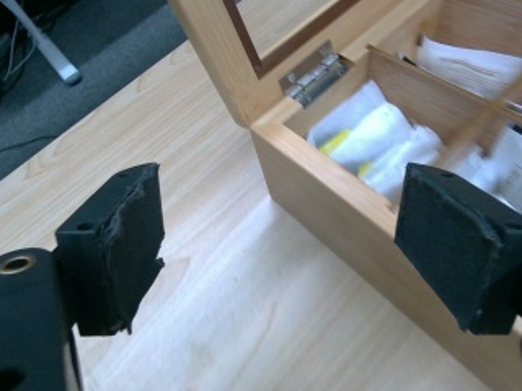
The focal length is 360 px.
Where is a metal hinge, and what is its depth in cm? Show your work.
Location: (307, 80)
Opposite edges: (303, 62), (325, 89)
Size in the image = √((325 − 303)² + (89 − 62)²) = 35 px
Physical size ≈ 1.8 cm
Distance = focal length × physical size ÷ size in the image = 360 × 1.8 ÷ 35 = 18.5 cm
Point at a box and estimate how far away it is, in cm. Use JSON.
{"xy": [356, 33], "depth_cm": 19.6}
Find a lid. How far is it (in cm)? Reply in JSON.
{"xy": [230, 28], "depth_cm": 15.7}
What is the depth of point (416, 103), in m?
0.186
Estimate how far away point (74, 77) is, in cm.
144.4
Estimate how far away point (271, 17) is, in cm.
34.3
